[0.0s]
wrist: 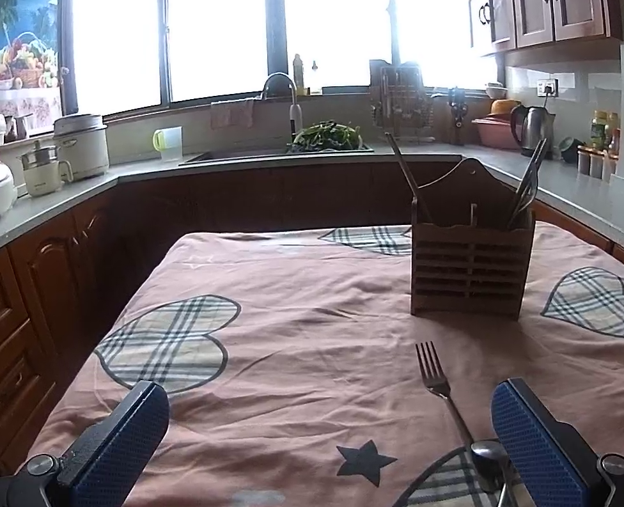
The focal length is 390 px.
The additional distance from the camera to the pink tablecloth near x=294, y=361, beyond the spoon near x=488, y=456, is 14.9 cm.
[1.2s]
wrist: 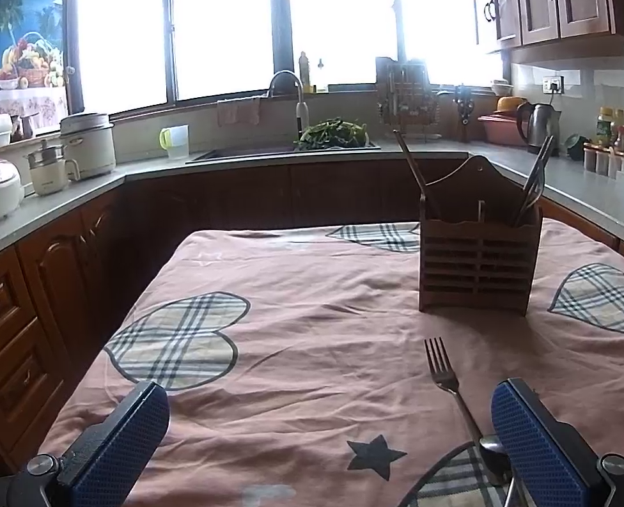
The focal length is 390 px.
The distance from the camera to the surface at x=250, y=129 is 198.3 cm.
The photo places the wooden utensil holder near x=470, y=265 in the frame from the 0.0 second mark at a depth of 43.8 cm.
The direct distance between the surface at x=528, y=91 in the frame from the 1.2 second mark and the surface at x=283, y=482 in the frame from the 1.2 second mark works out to 223.8 cm.
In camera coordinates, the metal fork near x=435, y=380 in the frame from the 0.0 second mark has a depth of 35.5 cm.
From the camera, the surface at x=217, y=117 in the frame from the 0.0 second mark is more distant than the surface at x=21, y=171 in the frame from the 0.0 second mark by 63.4 cm.
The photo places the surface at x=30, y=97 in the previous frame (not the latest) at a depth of 168.3 cm.
